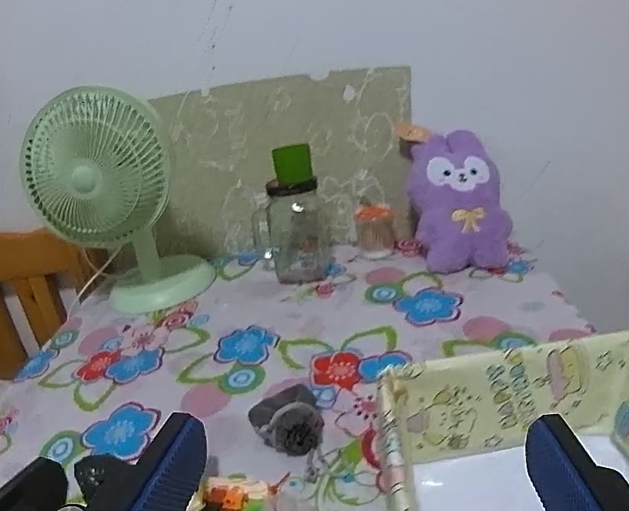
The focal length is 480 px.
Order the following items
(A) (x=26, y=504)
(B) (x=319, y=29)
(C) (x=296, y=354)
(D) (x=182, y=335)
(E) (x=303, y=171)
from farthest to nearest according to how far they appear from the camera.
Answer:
1. (B) (x=319, y=29)
2. (E) (x=303, y=171)
3. (D) (x=182, y=335)
4. (C) (x=296, y=354)
5. (A) (x=26, y=504)

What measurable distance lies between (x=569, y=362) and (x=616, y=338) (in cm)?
4.1

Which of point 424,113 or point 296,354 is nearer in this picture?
point 296,354

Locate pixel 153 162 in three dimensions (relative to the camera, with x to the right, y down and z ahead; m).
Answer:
(-0.199, -0.115, 0.555)

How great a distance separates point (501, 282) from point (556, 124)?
12.17 inches

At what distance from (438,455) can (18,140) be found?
33.90 inches

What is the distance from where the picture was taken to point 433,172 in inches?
25.88

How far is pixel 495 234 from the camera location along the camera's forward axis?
620 mm

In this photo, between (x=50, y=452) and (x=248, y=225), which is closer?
(x=50, y=452)

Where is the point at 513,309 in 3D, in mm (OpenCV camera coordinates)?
(233, 62, 518)

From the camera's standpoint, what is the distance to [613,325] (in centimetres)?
81.1

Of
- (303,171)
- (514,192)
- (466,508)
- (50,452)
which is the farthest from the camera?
(514,192)

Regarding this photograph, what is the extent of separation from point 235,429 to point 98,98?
410mm

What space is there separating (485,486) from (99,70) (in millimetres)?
796

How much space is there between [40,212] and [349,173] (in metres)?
0.472

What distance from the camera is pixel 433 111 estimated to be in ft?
2.303

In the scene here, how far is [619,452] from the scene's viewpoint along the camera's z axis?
0.924 ft

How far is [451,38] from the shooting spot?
65.6cm

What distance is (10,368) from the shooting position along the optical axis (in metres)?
0.908

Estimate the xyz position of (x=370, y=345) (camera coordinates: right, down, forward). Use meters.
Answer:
(0.059, 0.096, 0.497)

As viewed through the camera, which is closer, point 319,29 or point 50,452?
point 50,452

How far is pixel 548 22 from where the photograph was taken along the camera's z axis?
626mm

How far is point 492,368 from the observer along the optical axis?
0.933 ft
